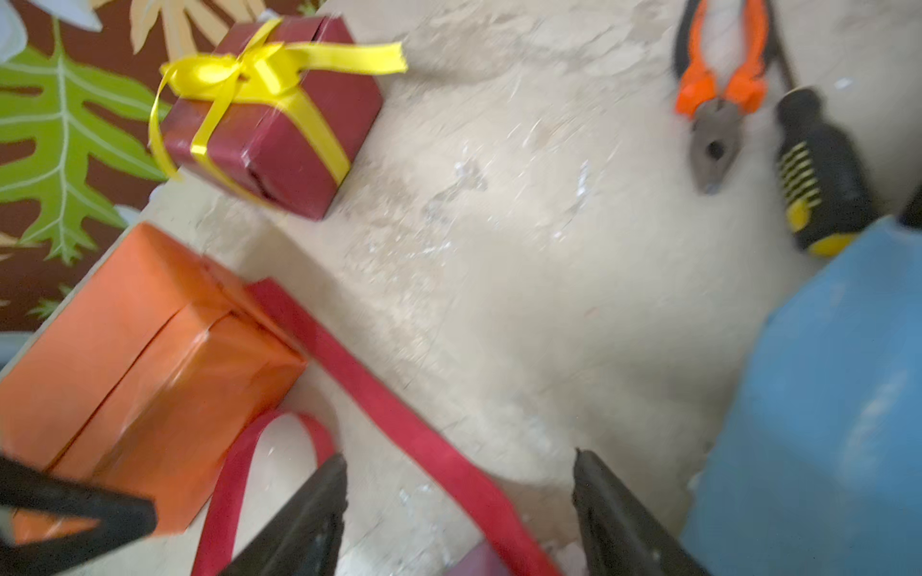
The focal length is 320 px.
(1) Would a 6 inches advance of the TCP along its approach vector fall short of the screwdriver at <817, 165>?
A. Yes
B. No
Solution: B
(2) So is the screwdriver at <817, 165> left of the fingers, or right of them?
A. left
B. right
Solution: B
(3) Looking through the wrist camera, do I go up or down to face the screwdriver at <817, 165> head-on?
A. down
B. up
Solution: B
